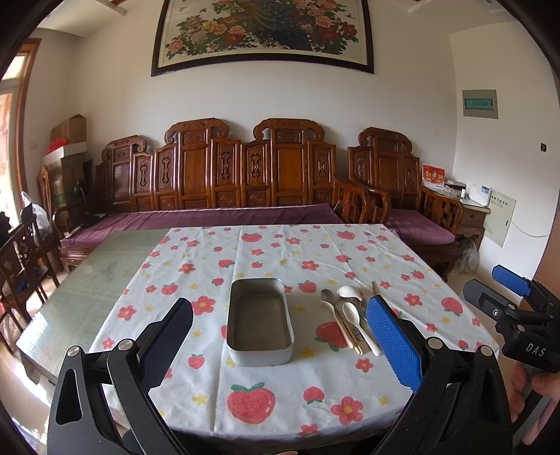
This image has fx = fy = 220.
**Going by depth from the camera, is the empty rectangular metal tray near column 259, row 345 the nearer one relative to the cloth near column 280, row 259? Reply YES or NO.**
YES

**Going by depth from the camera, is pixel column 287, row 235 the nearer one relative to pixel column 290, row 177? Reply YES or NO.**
YES

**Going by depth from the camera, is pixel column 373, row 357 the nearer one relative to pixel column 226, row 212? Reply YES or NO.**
YES

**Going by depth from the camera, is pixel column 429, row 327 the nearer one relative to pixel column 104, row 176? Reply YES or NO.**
YES

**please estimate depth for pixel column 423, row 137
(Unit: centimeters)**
Approx. 148.0 centimetres

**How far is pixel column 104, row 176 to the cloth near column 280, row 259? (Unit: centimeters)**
Approx. 181.1 centimetres

